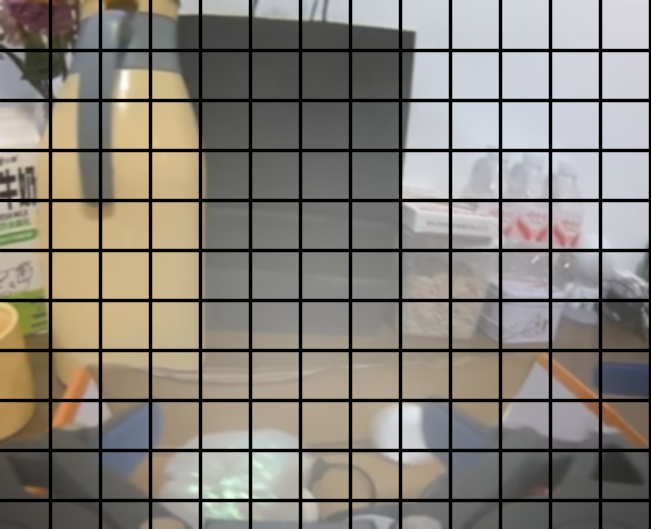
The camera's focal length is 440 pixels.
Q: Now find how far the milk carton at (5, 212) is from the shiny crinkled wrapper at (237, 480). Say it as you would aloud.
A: Thirty-five centimetres
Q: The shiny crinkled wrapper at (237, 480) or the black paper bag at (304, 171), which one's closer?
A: The shiny crinkled wrapper
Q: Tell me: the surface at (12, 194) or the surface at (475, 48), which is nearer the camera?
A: The surface at (12, 194)
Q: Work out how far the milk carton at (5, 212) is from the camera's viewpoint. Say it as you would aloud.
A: Thirty-three centimetres
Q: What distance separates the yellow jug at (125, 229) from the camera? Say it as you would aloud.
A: Twenty-seven centimetres
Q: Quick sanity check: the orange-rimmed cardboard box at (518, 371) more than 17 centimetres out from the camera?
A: Yes
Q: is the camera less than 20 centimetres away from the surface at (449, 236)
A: No
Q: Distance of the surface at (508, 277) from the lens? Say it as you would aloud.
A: Fifty-four centimetres
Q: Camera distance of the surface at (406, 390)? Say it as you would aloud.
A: Twenty-nine centimetres
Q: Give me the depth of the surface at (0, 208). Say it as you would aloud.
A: Thirty-two centimetres
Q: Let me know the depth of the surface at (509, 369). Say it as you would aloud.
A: Thirty-one centimetres
